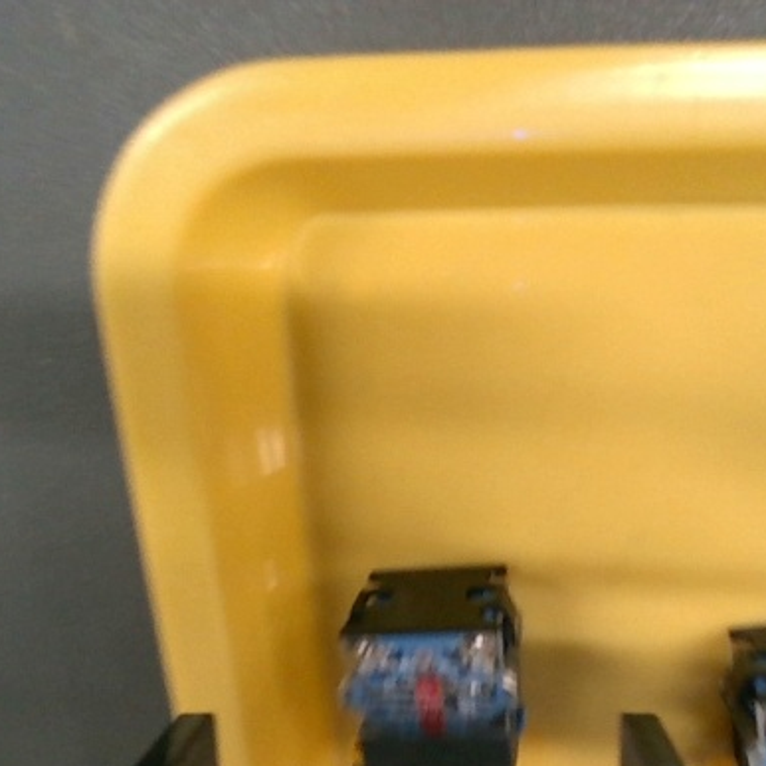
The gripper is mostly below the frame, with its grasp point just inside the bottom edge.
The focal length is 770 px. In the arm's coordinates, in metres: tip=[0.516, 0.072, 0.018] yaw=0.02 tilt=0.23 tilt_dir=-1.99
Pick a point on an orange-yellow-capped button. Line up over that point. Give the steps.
Orange-yellow-capped button: at (434, 691)
Going straight down, the gripper lands at: (402, 756)
Offset right in the picture ~ 0.007 m
Offset up in the picture ~ 0.020 m
Picture right, in the arm's axes = (cos(yaw), sin(yaw)) = (cos(0.02), sin(0.02)) = (1.000, 0.020)
Picture up, in the arm's axes = (-sin(yaw), cos(yaw)) = (-0.020, 1.000)
Move = offset right * picture right + offset up * picture up = 0.007 * (1.000, 0.020) + 0.020 * (-0.020, 1.000) = (0.007, 0.020) m
Target = tip + move = (0.516, 0.072) + (0.007, 0.020) = (0.523, 0.092) m
Distance to move = sqrt(0.007**2 + 0.020**2) = 0.021 m
Lined up already (within 0.02 m)? 0.021 >= 0.02, so no
